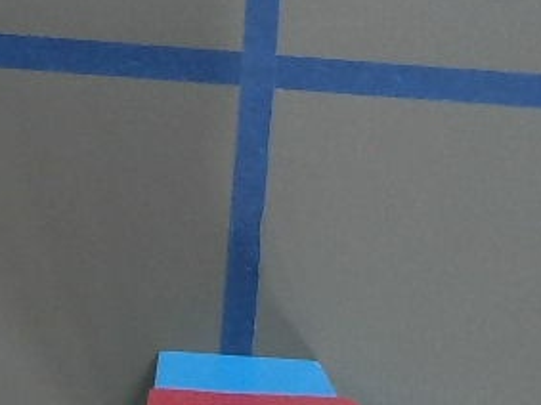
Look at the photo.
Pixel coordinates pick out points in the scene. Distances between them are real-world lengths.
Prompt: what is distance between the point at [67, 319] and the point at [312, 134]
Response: 9.1 centimetres

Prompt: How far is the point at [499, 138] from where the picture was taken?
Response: 26.9 centimetres

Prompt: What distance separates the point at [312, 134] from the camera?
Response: 26.4 centimetres

